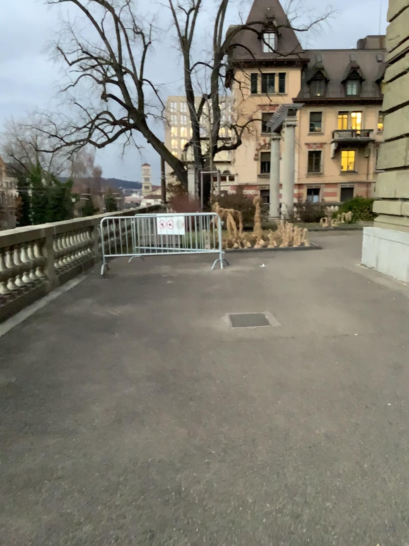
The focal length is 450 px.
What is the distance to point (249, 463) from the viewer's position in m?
2.50

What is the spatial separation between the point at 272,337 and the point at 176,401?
1.69 m

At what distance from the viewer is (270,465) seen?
8.11 ft

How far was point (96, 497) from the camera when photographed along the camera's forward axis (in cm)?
228

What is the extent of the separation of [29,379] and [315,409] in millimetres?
2368

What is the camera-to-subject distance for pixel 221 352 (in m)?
4.37

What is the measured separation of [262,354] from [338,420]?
1.37m

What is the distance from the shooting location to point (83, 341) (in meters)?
4.84

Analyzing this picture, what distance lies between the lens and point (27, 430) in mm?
2979

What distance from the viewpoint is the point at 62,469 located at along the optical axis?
2529 millimetres

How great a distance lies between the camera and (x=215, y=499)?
2.22m

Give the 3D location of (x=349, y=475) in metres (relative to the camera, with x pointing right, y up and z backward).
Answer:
(0.76, -1.08, -2.35)

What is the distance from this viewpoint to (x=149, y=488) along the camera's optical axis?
2326mm

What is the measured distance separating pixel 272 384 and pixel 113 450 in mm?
1388

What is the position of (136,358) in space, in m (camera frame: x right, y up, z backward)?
(-0.64, -0.86, -4.28)

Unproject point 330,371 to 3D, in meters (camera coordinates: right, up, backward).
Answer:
(1.05, -0.86, -3.74)
